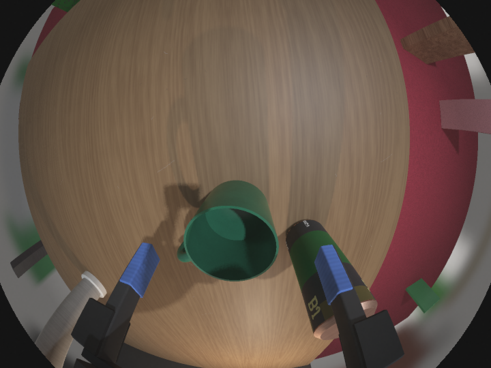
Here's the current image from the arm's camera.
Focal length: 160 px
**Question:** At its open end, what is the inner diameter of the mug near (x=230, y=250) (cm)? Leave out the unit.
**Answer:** 7.2

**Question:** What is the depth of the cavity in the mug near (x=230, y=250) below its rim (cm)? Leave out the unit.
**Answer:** 6.6

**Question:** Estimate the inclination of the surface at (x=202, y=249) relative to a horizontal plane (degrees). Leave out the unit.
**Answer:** 90

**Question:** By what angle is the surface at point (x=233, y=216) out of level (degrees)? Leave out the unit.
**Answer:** 0

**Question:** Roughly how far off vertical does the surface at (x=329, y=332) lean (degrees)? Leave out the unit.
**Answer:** 90

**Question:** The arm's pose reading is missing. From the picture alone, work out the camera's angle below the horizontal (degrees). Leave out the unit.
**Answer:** 75

